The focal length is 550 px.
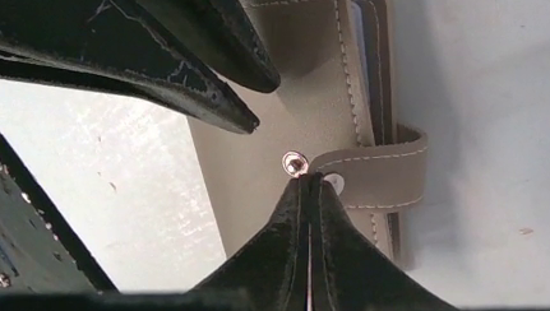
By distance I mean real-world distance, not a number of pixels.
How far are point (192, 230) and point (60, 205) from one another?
89 mm

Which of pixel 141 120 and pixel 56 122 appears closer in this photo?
pixel 141 120

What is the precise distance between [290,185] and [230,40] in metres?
0.038

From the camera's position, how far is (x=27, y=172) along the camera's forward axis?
0.301 metres

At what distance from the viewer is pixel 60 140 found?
0.271m

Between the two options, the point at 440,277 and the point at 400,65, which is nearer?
the point at 400,65

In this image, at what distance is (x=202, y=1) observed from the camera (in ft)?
0.370

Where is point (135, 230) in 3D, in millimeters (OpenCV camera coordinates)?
(-67, 36, 275)

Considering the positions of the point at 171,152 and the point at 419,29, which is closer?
the point at 419,29

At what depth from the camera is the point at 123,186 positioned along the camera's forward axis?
264 millimetres

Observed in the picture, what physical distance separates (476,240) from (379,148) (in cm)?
5.5

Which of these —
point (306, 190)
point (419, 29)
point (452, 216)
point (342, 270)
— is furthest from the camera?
point (452, 216)

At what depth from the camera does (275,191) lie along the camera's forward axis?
0.585ft

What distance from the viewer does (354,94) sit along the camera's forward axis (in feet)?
0.477

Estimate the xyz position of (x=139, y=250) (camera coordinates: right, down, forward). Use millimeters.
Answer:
(-67, 47, 281)

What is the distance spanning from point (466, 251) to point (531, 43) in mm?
75

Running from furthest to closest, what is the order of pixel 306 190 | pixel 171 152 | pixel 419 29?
1. pixel 171 152
2. pixel 419 29
3. pixel 306 190

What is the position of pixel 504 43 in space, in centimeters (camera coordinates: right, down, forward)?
(6.2, -3.0, 14.2)

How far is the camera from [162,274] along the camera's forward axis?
282mm

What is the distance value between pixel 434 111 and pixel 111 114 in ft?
0.467

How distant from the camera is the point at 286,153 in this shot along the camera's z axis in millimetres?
168

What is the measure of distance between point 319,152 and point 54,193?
0.615 feet

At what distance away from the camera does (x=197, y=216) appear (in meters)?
0.245
